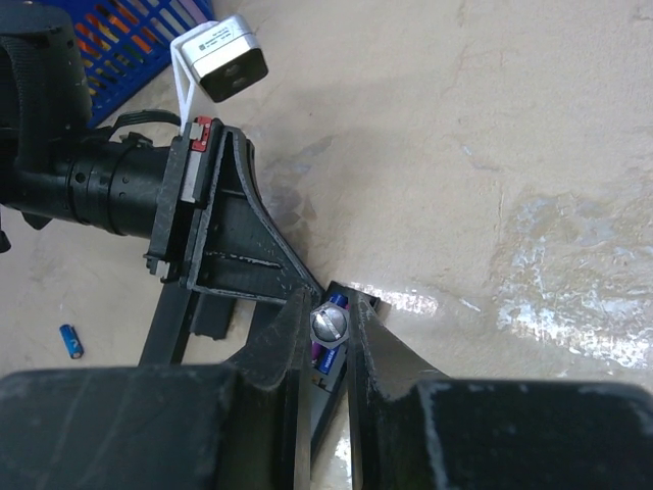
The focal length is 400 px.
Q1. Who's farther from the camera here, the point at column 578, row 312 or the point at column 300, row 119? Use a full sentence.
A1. Ranking the point at column 578, row 312 and the point at column 300, row 119 by depth, the farther comes out as the point at column 300, row 119.

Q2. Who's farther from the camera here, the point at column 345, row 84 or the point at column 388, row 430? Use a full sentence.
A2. Ranking the point at column 345, row 84 and the point at column 388, row 430 by depth, the farther comes out as the point at column 345, row 84.

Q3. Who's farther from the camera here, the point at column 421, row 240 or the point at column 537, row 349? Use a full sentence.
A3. Ranking the point at column 421, row 240 and the point at column 537, row 349 by depth, the farther comes out as the point at column 421, row 240.

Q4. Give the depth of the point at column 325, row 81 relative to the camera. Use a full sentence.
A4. The camera depth at the point at column 325, row 81 is 33.8 centimetres.

